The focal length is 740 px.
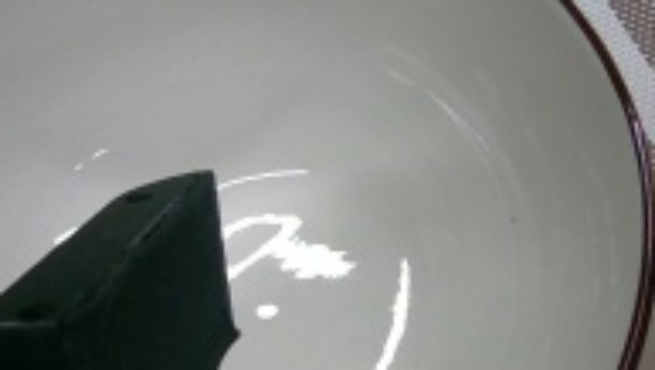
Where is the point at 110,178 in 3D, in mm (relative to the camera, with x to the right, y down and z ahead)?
(-44, -1, 164)

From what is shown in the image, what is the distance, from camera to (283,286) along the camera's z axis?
0.158m

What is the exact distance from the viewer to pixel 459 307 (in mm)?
141

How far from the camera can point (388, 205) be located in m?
0.156

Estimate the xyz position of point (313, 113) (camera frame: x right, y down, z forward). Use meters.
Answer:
(-0.002, -0.015, 0.159)

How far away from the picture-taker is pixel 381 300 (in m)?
0.152

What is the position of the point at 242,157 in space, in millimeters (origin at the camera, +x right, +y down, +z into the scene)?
(-17, -6, 166)

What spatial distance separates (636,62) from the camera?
0.575 ft

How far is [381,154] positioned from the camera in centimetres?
15.5

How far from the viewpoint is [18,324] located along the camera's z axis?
0.070m

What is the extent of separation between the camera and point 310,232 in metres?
0.162

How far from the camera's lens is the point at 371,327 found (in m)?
0.150
